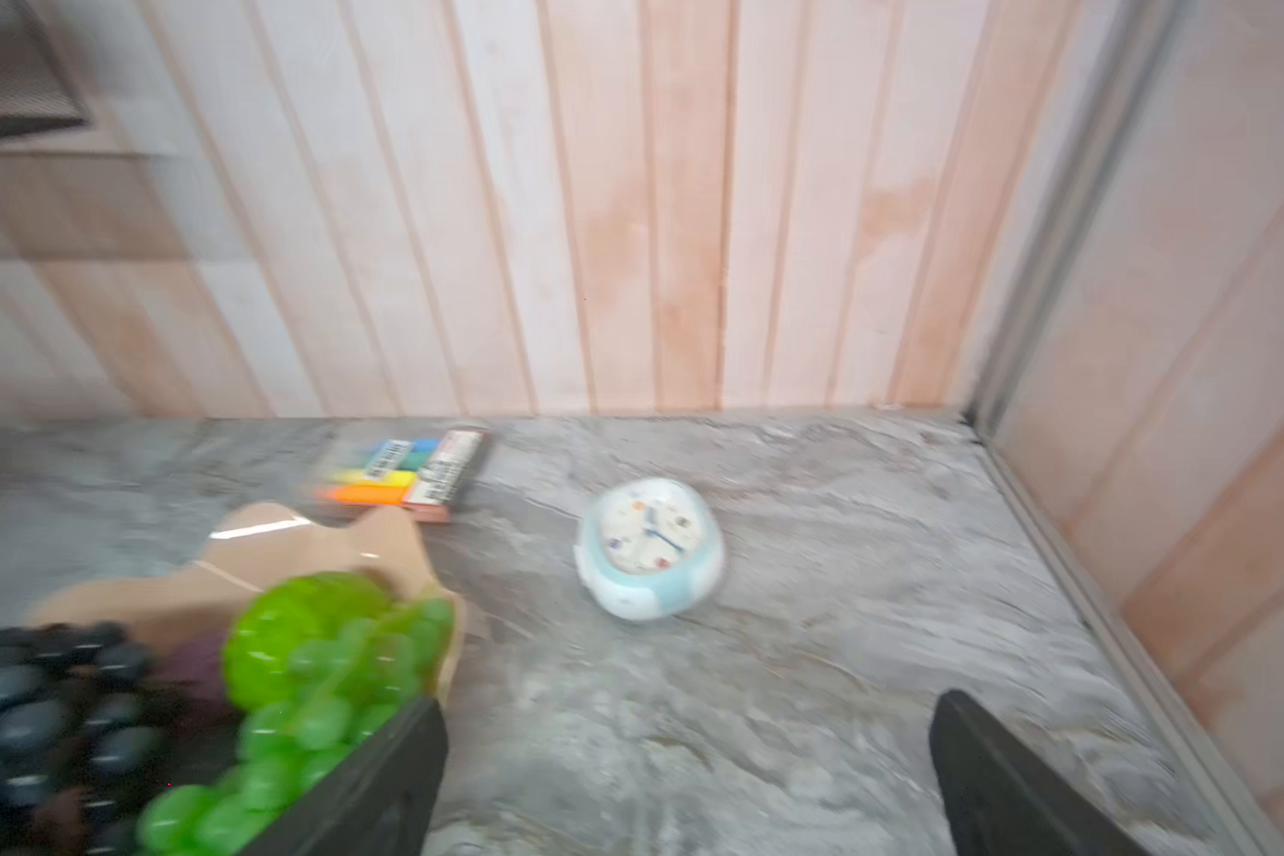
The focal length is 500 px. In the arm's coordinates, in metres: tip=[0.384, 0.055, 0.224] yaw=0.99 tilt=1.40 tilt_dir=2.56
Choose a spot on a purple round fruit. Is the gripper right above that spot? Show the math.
Purple round fruit: pixel (199, 665)
Spot straight below the gripper: below the picture
Offset right in the picture ≈ -0.257 m
Offset up in the picture ≈ 0.102 m
Picture right, in the arm's axes = (cos(yaw), sin(yaw)) = (cos(0.99), sin(0.99)) = (0.549, 0.836)
Picture up, in the arm's axes = (-sin(yaw), cos(yaw)) = (-0.836, 0.549)
Move = offset right × picture right + offset up × picture up = -0.257 × (0.549, 0.836) + 0.102 × (-0.836, 0.549) = (-0.226, -0.159) m
Target = tip + move = (0.384, 0.055) + (-0.226, -0.159) = (0.158, -0.104) m
Distance to move = √((-0.226)² + (-0.159)²) = 0.276 m
Lined up (within 0.02 m)? 0.276 ≥ 0.02, so no
